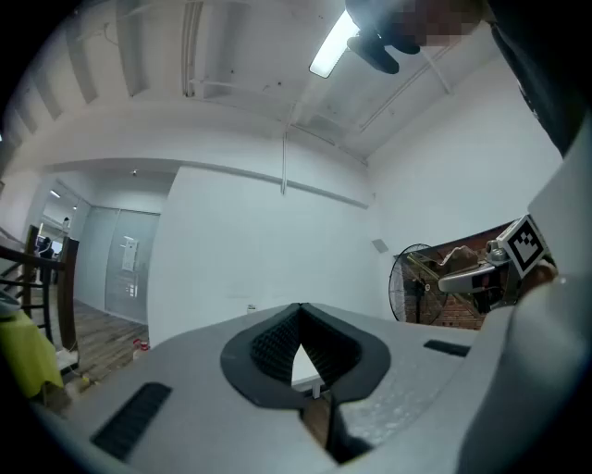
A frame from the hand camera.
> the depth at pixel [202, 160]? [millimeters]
It's roughly 1067 mm from the lens.
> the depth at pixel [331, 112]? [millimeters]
It's roughly 1538 mm from the lens.
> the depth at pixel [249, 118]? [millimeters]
It's roughly 1443 mm from the lens.
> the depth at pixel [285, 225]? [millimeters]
It's roughly 1286 mm from the lens.
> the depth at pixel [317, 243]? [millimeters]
It's roughly 1370 mm from the lens.
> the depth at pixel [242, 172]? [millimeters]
It's roughly 1238 mm from the lens.
